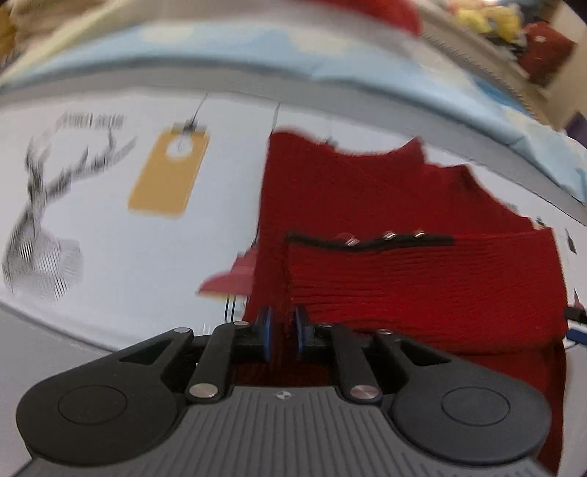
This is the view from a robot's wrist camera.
- the spot at pixel x=304, y=186 range from camera: 23 centimeters.
- point-to-point distance the spot at pixel x=172, y=217–the spot at pixel x=250, y=184: 8 centimeters.
- the spot at pixel x=263, y=256 camera range: 19 centimeters.
- true distance the spot at pixel x=304, y=186 to the spot at pixel x=226, y=390: 19 centimeters.
- the spot at pixel x=172, y=217 range from camera: 23 centimeters.
- the spot at pixel x=472, y=54 vs the spot at pixel x=250, y=184 closest: The spot at pixel x=250, y=184.
